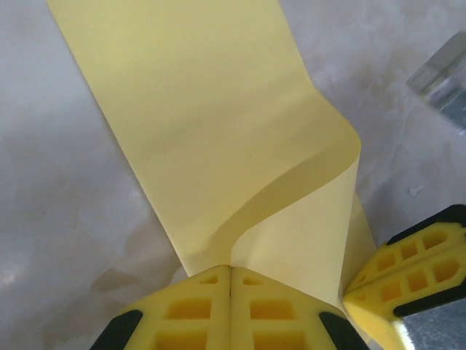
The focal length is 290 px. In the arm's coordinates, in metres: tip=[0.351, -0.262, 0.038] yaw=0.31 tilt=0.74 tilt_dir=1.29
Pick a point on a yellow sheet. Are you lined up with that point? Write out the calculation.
Yellow sheet: at (242, 156)
Spot straight below the gripper: (204, 270)
Error right in the image ≈ 0.016 m
Error up in the image ≈ 0.047 m
Image right, in the arm's axes = (cos(yaw), sin(yaw)) = (cos(0.31), sin(0.31)) = (0.952, 0.305)
Image up, in the arm's axes = (-sin(yaw), cos(yaw)) = (-0.305, 0.952)
Move = error right · image right + error up · image up = 0.016 · (0.952, 0.305) + 0.047 · (-0.305, 0.952) = (0.001, 0.050) m
New position = tip + move = (0.351, -0.262) + (0.001, 0.050) = (0.352, -0.212) m
Distance to move = √(0.001² + 0.050²) = 0.050 m
Lined up (within 0.02 m)? 0.050 ≥ 0.02, so no
